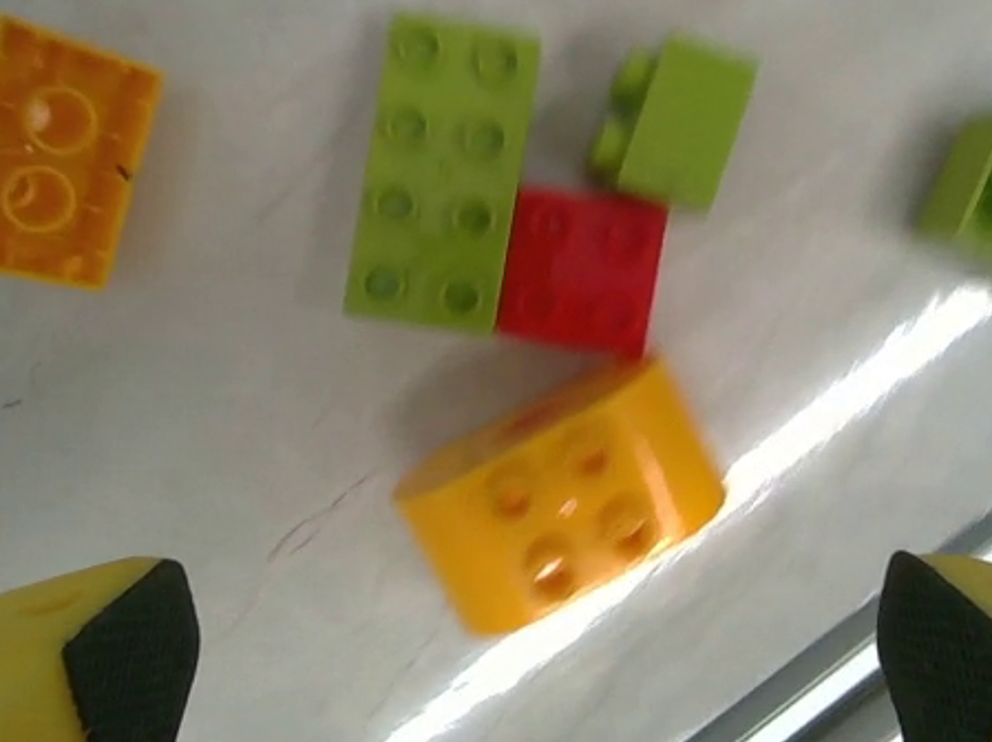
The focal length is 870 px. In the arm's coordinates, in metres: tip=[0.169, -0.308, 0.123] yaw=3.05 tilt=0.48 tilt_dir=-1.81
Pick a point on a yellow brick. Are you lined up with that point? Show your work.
Yellow brick: at (557, 497)
Where the gripper would land: (504, 473)
Error right in the picture: about 0.010 m
Error up in the picture: about -0.004 m
Picture right, in the arm's axes = (cos(yaw), sin(yaw)) = (cos(3.05), sin(3.05)) = (-0.996, 0.091)
Picture up, in the arm's axes = (-sin(yaw), cos(yaw)) = (-0.091, -0.996)
Move = error right * picture right + error up * picture up = 0.010 * (-0.996, 0.091) + (-0.004) * (-0.091, -0.996) = (-0.010, 0.005) m
Goal = tip + move = (0.169, -0.308) + (-0.010, 0.005) = (0.159, -0.303) m
Length of the move = sqrt((-0.010)^2 + 0.005^2) = 0.011 m
Lined up (within 0.02 m)? 0.011 < 0.02, so yes
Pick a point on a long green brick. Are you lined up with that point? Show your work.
Long green brick: at (460, 82)
Where the gripper would land: (504, 473)
Error right in the picture: about -0.008 m
Error up in the picture: about 0.077 m
Picture right, in the arm's axes = (cos(yaw), sin(yaw)) = (cos(3.05), sin(3.05)) = (-0.996, 0.091)
Picture up, in the arm's axes = (-sin(yaw), cos(yaw)) = (-0.091, -0.996)
Move = error right * picture right + error up * picture up = -0.008 * (-0.996, 0.091) + 0.077 * (-0.091, -0.996) = (0.001, -0.077) m
Goal = tip + move = (0.169, -0.308) + (0.001, -0.077) = (0.170, -0.385) m
Length of the move = sqrt(0.001^2 + (-0.077)^2) = 0.077 m
Lined up (within 0.02 m)? 0.077 >= 0.02, so no
